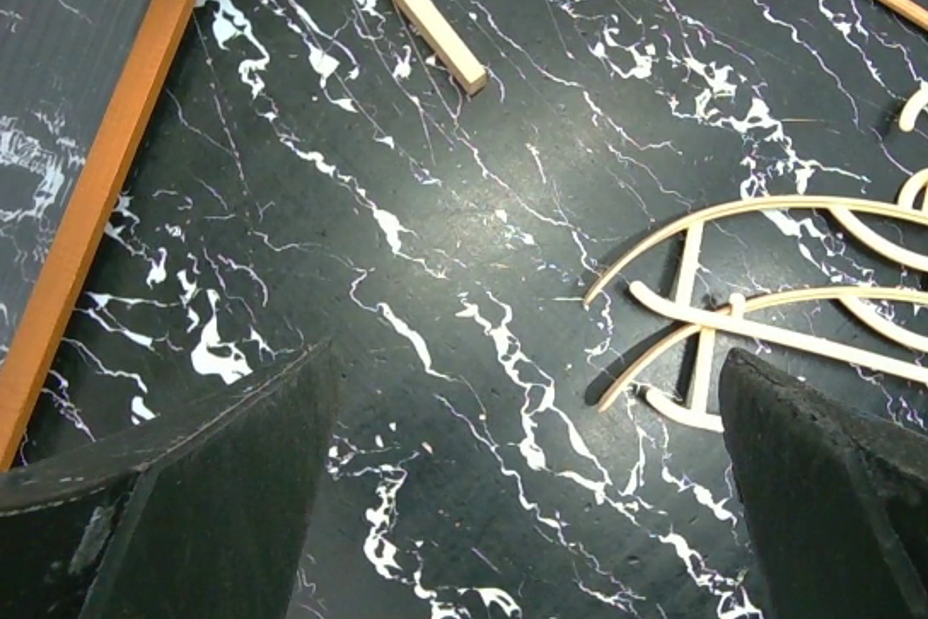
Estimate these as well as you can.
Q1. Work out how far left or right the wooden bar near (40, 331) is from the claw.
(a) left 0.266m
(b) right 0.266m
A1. a

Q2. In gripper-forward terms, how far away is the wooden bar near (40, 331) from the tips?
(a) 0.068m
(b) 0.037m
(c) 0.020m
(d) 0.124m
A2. d

